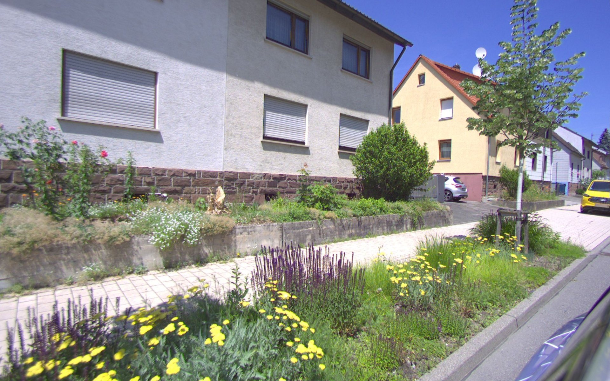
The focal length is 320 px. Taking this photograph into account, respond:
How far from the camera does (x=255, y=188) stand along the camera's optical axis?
9.11 meters

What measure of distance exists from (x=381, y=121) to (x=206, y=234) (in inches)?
383

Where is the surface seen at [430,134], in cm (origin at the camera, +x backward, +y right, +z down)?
(-2279, 937, -366)

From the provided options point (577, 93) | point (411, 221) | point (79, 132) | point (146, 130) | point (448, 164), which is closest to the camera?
point (577, 93)

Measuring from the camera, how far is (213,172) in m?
8.22

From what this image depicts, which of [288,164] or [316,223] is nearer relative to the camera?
[316,223]

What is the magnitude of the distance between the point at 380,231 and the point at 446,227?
3249 millimetres

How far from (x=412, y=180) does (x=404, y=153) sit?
89cm

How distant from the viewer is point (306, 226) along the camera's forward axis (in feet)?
21.9

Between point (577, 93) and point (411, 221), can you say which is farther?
point (411, 221)

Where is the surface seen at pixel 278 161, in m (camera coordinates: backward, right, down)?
(-9.65, -0.69, -0.74)

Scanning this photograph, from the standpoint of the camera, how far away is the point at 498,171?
69.9 feet

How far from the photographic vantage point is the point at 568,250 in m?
6.63

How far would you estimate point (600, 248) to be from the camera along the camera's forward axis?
781cm

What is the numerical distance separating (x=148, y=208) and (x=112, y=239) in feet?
2.86

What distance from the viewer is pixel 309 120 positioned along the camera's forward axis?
1042 cm

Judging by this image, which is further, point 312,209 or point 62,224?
point 312,209

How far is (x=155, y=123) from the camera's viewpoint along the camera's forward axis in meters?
7.41

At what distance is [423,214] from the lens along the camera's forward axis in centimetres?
977

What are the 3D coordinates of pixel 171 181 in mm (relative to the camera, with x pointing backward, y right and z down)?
(-7524, -3095, -116)

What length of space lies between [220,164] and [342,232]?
3641 millimetres

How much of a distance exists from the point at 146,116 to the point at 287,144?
4054 millimetres

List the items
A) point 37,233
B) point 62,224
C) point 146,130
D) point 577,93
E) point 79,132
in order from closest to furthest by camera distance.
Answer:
point 37,233 → point 62,224 → point 577,93 → point 79,132 → point 146,130
